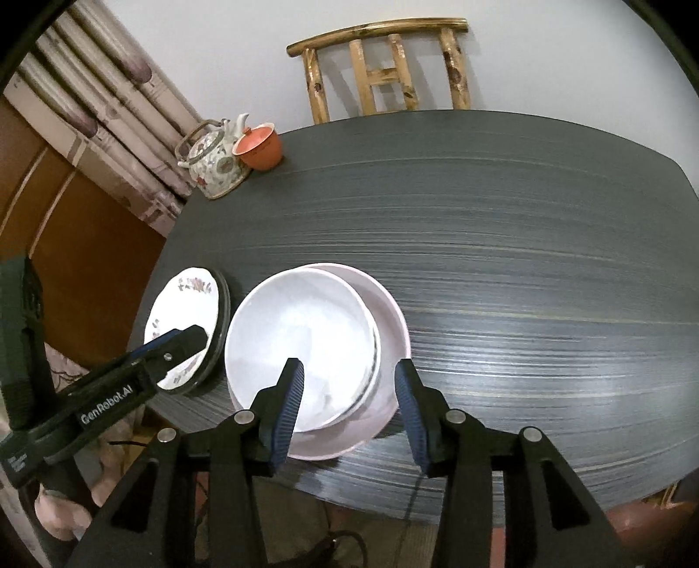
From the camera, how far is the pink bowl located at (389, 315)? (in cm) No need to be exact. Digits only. 19
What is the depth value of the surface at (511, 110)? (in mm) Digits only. 445
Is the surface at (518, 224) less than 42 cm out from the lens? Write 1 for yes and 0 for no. 1
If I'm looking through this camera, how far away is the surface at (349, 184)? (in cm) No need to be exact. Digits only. 37
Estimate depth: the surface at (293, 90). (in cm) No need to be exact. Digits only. 58
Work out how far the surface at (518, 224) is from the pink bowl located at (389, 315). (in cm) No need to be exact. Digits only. 21
